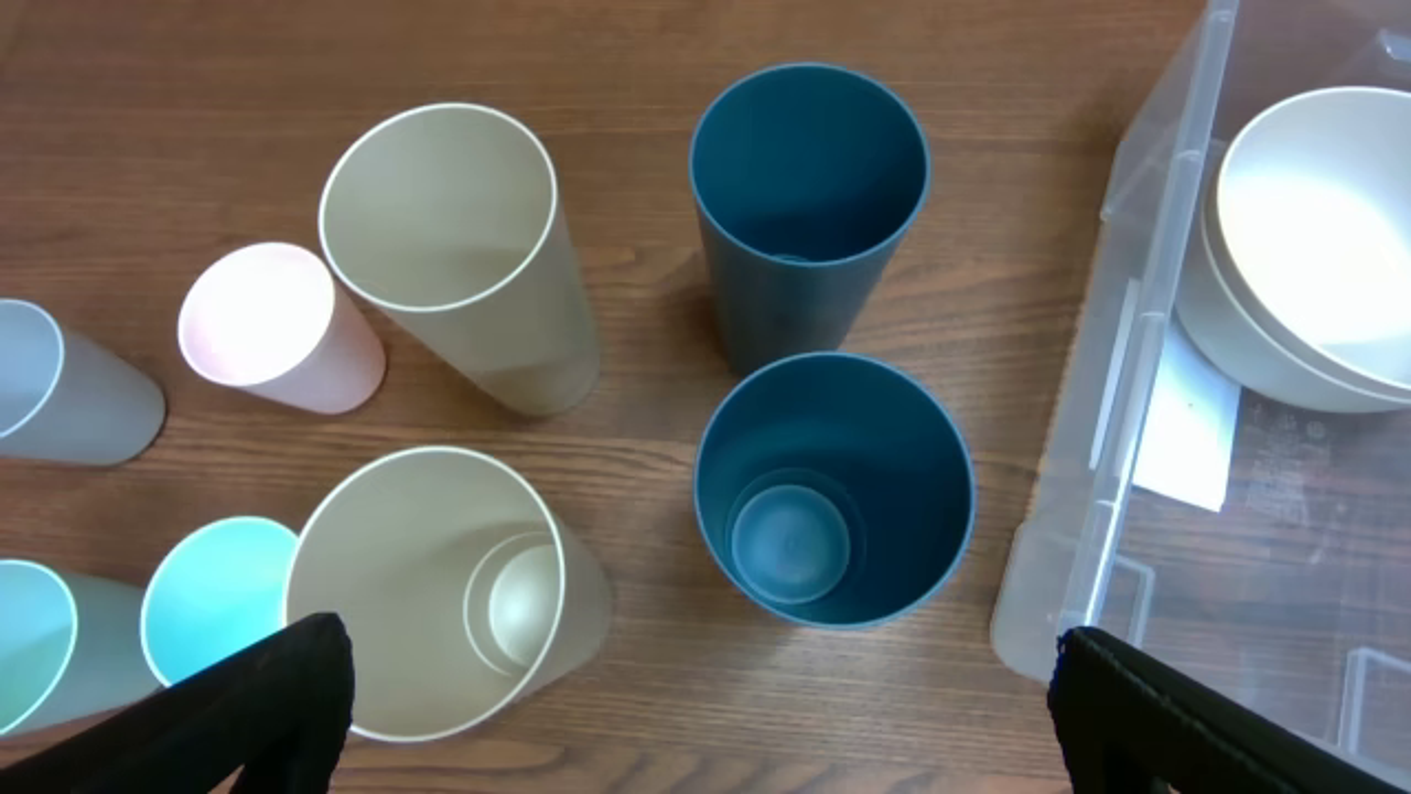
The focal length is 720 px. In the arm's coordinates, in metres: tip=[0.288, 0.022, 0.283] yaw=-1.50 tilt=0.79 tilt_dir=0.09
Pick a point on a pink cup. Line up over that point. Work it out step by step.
Pink cup: at (276, 338)
Spot straight below the gripper: (717, 649)
Error right in the image ≈ -0.226 m
Error up in the image ≈ 0.148 m
Image right, in the arm's axes = (cos(yaw), sin(yaw)) = (cos(-1.50), sin(-1.50)) = (0.071, -0.997)
Image up, in the arm's axes = (-sin(yaw), cos(yaw)) = (0.997, 0.071)
Move = error right × image right + error up × image up = -0.226 × (0.071, -0.997) + 0.148 × (0.997, 0.071) = (0.132, 0.236) m
Goal = tip + move = (0.288, 0.022) + (0.132, 0.236) = (0.420, 0.258) m
Length of the move = √(0.132² + 0.236²) = 0.270 m
Lined up already (within 0.02 m)? 0.270 ≥ 0.02, so no
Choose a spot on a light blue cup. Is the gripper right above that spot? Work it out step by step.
Light blue cup: at (212, 603)
Spot straight below the gripper: (717, 649)
Error right in the image ≈ -0.239 m
Error up in the image ≈ 0.018 m
Image right, in the arm's axes = (cos(yaw), sin(yaw)) = (cos(-1.50), sin(-1.50)) = (0.071, -0.997)
Image up, in the arm's axes = (-sin(yaw), cos(yaw)) = (0.997, 0.071)
Move = error right × image right + error up × image up = -0.239 × (0.071, -0.997) + 0.018 × (0.997, 0.071) = (0.001, 0.240) m
Goal = tip + move = (0.288, 0.022) + (0.001, 0.240) = (0.289, 0.262) m
Length of the move = √(0.001² + 0.240²) = 0.240 m
Lined up (within 0.02 m)? 0.240 ≥ 0.02, so no
